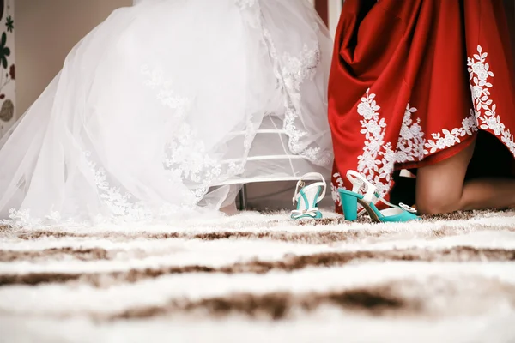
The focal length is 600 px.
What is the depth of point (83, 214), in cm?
157.6
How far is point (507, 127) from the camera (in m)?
1.62
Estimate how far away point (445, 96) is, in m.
1.64
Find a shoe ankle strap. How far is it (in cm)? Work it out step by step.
Pixel: (360, 183)
Edges: (348, 171), (372, 199)
Size in the image = √((372 - 348)² + (199 - 171)²) = 37 px
True size ≈ 10.0 cm
Distance from the camera = focal length × true size / size in the image = 600 × 10.0 / 37 = 162.2 cm
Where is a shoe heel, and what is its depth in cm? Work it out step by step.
Pixel: (349, 206)
Edges: (345, 193), (353, 220)
Size in the image = √((353 - 345)² + (220 - 193)²) = 28 px
True size ≈ 7.5 cm
Distance from the camera = focal length × true size / size in the image = 600 × 7.5 / 28 = 160.7 cm
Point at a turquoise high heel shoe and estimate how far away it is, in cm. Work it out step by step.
Pixel: (369, 203)
Edges: (338, 189), (419, 219)
Size in the image = √((419 - 338)² + (219 - 189)²) = 86 px
True size ≈ 22.7 cm
Distance from the camera = focal length × true size / size in the image = 600 × 22.7 / 86 = 158.4 cm
